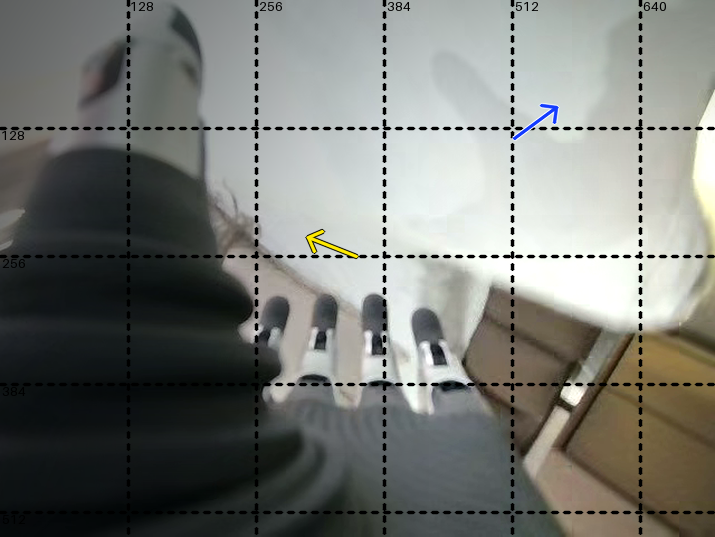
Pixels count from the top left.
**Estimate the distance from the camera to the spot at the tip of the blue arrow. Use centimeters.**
It's roughly 25.0 centimetres from the lens.

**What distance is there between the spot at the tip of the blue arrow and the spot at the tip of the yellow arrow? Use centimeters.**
roughly 41.1 centimetres

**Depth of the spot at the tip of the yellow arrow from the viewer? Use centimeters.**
60.1 centimetres or so.

